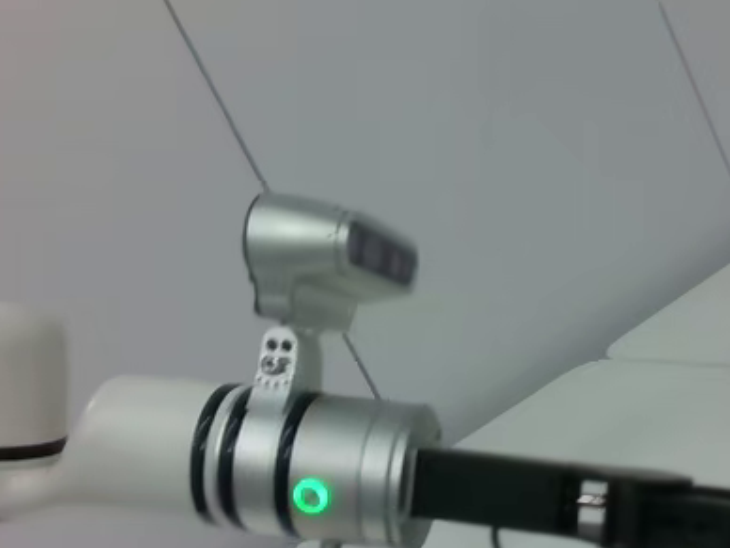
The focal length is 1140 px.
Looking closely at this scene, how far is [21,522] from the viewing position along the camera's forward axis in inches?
33.32

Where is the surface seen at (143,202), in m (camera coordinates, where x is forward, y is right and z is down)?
(0.863, -0.163, -0.053)

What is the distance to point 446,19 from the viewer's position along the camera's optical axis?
0.930m

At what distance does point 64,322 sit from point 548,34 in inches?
17.83

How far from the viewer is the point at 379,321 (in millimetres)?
931

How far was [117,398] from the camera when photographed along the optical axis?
48.0 centimetres

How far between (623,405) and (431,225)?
0.230 metres

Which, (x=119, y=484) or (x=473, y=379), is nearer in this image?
(x=119, y=484)

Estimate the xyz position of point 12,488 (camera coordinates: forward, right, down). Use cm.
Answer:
(48.4, -14.7, 9.0)

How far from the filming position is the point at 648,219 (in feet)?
3.279

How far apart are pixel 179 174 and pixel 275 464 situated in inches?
18.18

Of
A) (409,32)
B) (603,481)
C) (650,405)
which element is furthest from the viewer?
(409,32)

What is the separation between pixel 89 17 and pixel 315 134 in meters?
0.183

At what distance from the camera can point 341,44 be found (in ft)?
2.969

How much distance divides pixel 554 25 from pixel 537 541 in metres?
0.471

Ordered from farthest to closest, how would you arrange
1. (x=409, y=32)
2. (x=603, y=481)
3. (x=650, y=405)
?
(x=409, y=32), (x=650, y=405), (x=603, y=481)

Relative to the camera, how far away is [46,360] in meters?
0.497

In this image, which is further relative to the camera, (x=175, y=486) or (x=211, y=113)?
(x=211, y=113)

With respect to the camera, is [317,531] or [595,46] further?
[595,46]

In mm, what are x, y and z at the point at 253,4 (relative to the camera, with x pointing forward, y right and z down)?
(882, -84, -202)

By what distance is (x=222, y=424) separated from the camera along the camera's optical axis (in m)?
0.458

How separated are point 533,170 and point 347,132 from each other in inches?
6.53

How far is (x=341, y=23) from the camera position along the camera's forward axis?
904 millimetres
